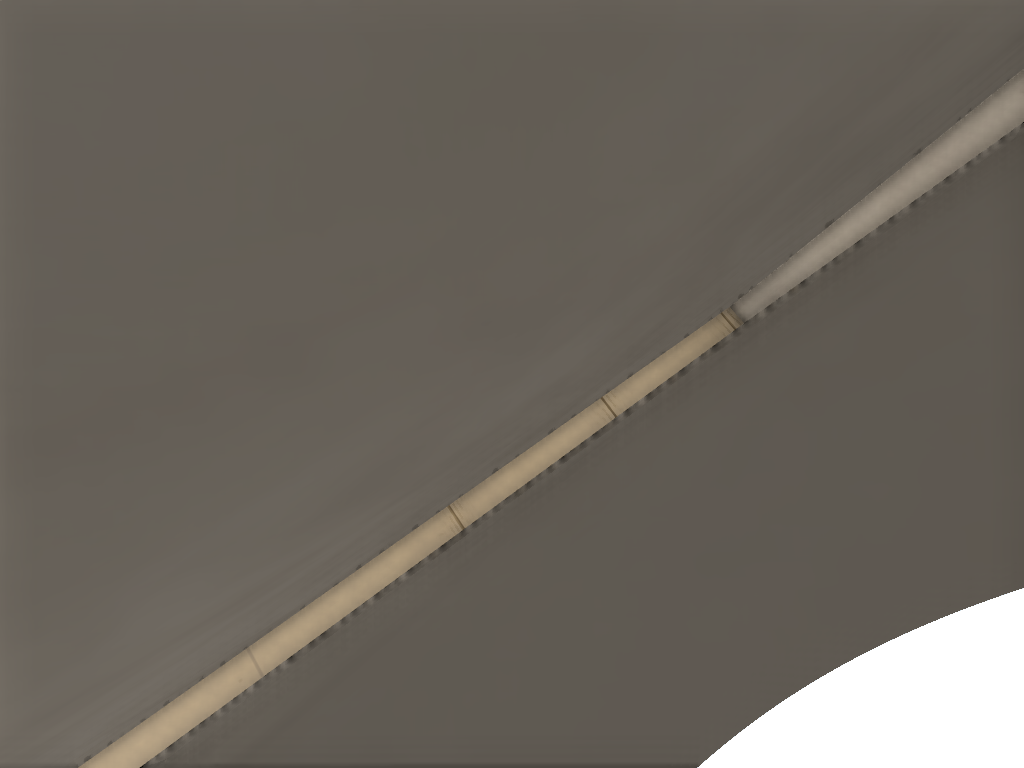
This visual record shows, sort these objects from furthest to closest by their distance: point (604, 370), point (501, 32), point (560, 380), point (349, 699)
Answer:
point (604, 370) > point (560, 380) > point (501, 32) > point (349, 699)

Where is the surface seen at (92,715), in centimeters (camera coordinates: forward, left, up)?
(50.6, 45.6, -36.0)

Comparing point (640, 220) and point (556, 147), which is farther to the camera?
point (640, 220)

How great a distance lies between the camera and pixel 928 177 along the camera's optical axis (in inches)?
42.27

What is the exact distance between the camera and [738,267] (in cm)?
72.7

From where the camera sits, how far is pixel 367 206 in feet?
0.345

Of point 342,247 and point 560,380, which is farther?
point 560,380

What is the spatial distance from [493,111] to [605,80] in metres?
0.036

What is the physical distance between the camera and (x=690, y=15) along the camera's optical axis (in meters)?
0.119

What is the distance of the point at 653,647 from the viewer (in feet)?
0.077

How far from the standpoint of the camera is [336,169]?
3.59 inches

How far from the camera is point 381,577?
126.7 cm

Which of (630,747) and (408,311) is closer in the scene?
(630,747)

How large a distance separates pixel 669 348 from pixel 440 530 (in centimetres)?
95.2

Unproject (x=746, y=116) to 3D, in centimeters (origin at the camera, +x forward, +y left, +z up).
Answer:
(20.3, -10.2, 11.6)

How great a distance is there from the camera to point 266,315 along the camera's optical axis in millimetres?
116

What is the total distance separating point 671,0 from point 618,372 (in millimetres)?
961

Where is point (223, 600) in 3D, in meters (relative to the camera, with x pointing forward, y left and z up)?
(0.409, 0.253, -0.190)

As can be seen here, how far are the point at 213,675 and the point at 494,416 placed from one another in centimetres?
118.6

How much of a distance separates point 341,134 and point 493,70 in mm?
34

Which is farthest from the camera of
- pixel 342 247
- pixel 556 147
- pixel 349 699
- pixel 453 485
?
pixel 453 485

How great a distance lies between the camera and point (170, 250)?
3.29 inches

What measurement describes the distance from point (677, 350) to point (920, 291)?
5.506 ft
